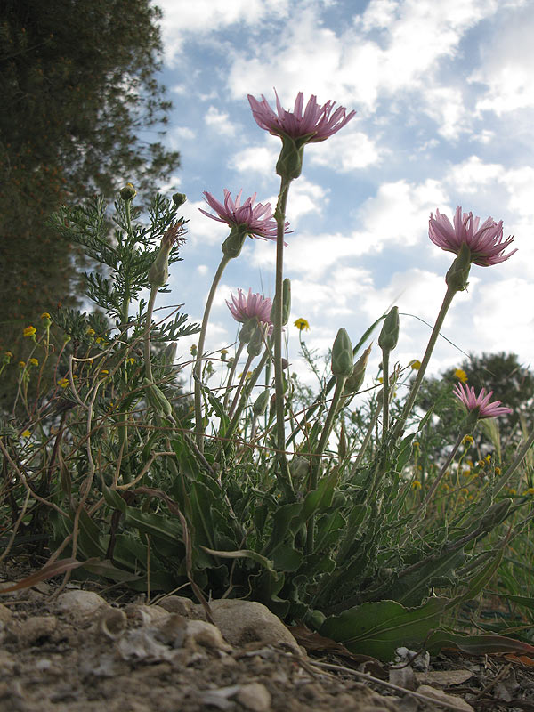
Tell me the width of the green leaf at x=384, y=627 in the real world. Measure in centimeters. 2.9 cm, roughly.
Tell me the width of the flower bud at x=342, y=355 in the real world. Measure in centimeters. 0.9 cm, roughly.
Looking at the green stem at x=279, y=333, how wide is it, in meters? Something like 0.004 m.
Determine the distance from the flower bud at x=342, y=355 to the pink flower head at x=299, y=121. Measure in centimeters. About 11.0 cm apart.
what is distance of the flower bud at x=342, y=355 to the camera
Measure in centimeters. I'd estimate 40.7 cm.
